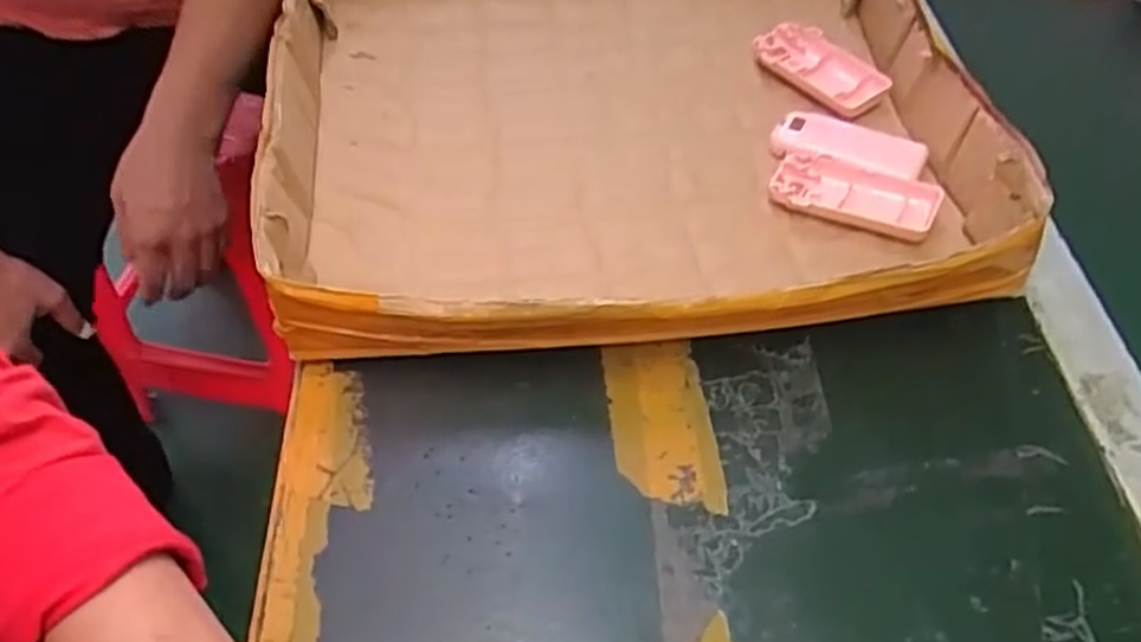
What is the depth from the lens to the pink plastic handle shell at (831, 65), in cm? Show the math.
Edges: (764, 32), (876, 105)
Actual span across the view ≈ 9.2 cm
Span in the image = √((876 − 764)² + (105 − 32)²) = 134 px
Focal length ≈ 860 px
Distance from the camera = focal length × actual span ÷ span in the image = 860 × 9.2 ÷ 134 = 59.0 cm
